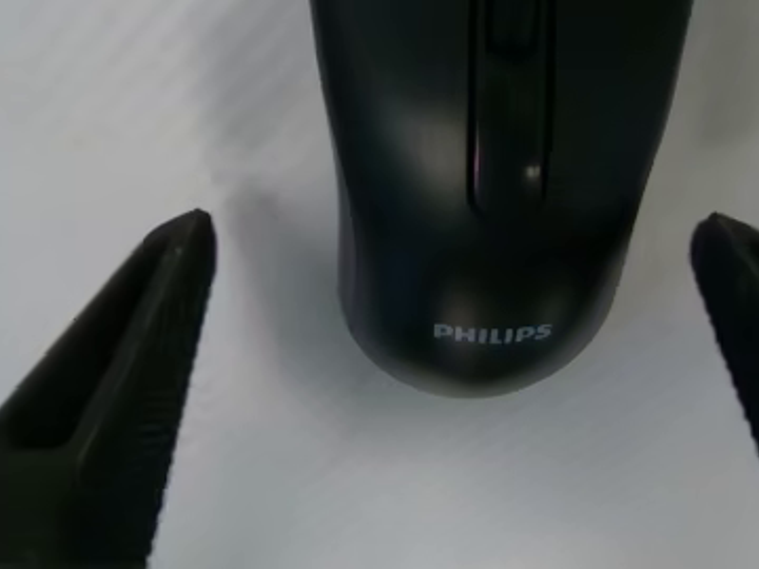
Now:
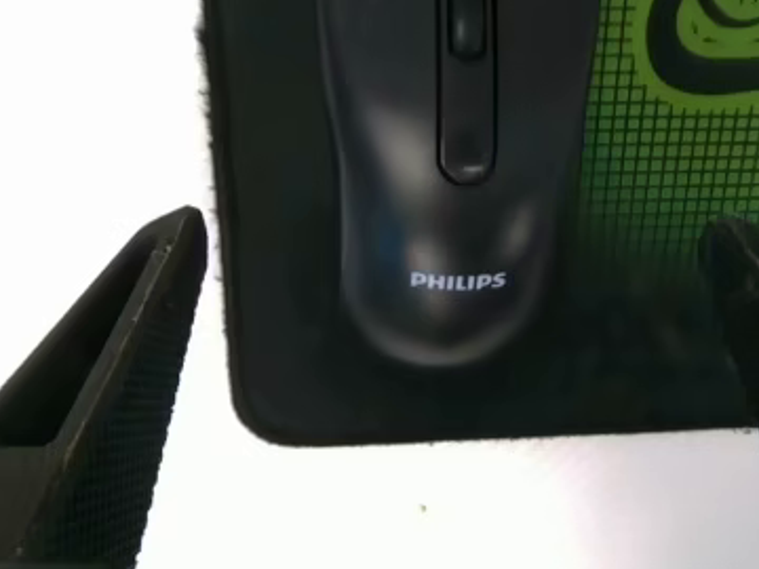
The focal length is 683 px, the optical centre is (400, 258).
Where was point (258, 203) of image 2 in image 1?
out of view
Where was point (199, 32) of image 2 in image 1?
out of view
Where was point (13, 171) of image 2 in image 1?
out of view
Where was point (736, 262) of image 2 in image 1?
on the gripper
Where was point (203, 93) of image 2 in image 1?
out of view
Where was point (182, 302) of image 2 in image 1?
on the gripper
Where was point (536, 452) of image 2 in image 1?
out of view
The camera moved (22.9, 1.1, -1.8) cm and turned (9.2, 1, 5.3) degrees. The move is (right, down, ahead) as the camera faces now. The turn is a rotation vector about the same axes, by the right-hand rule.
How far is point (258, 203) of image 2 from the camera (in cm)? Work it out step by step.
Same point in image 1: out of view, so can't triangulate
Depth by eye: about 17.2 cm
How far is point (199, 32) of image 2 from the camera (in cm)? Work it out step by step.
Same point in image 1: out of view, so can't triangulate
Depth by eye: about 15.7 cm
